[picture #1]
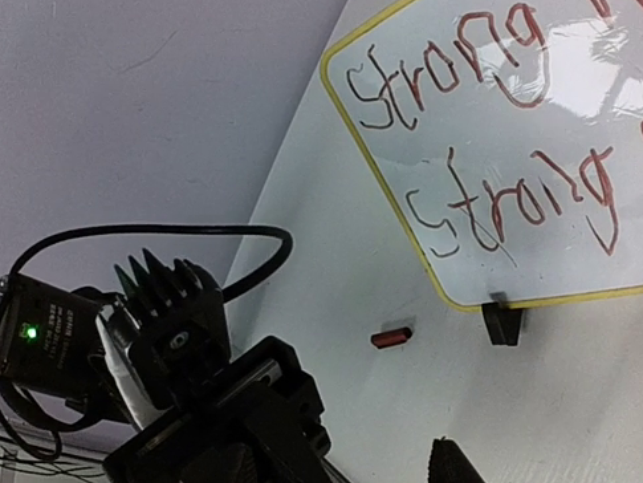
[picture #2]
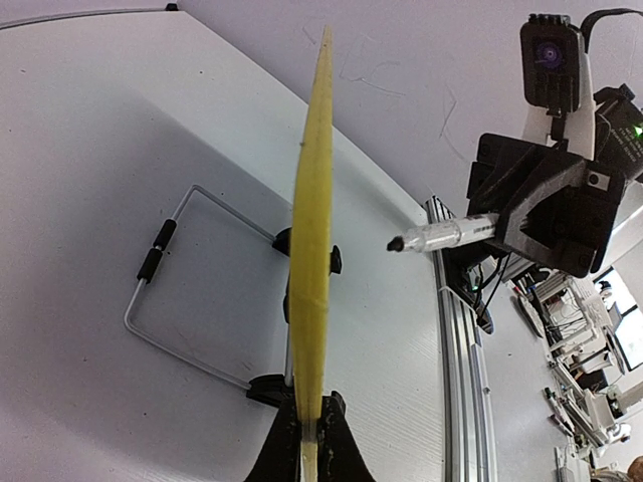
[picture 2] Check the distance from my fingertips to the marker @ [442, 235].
3 inches away.

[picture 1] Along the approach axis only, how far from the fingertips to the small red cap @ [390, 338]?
Around 10 inches to go.

